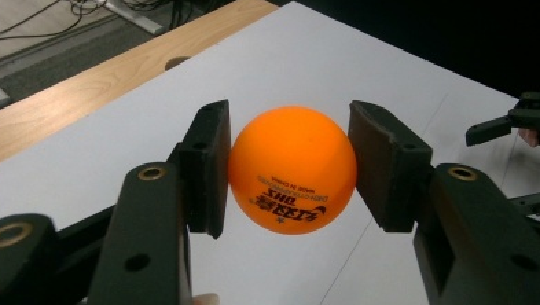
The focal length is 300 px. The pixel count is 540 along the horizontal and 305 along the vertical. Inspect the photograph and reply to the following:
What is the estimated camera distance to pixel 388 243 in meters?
0.262

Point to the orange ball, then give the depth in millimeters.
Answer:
(291, 169), 93 millimeters

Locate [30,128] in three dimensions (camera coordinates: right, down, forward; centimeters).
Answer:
(-27.1, -2.7, 33.6)

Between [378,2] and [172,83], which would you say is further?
[378,2]

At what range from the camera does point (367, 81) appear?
1.344 ft

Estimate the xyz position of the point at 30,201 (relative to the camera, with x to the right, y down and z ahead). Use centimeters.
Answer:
(-20.8, 4.2, 25.7)

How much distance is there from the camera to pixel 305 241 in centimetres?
25.6

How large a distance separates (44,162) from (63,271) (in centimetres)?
27.7

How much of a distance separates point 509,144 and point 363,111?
14.18 inches

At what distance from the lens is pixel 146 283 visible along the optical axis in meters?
0.049

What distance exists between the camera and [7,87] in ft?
4.263

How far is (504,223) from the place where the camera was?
0.061m

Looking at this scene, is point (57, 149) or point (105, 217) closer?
point (105, 217)

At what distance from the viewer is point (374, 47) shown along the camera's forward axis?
469mm

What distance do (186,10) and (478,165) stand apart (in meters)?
1.930

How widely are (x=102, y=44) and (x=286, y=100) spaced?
5.207 ft

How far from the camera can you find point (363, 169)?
102mm

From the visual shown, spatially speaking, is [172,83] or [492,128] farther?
[172,83]
